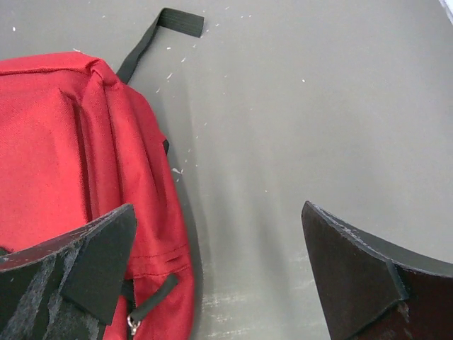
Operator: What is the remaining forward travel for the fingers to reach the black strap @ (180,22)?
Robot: 11.6 in
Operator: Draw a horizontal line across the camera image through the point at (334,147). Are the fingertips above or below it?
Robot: Below
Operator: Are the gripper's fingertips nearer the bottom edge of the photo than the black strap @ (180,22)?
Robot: Yes
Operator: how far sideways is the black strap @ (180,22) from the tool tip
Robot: Left by 2.1 in
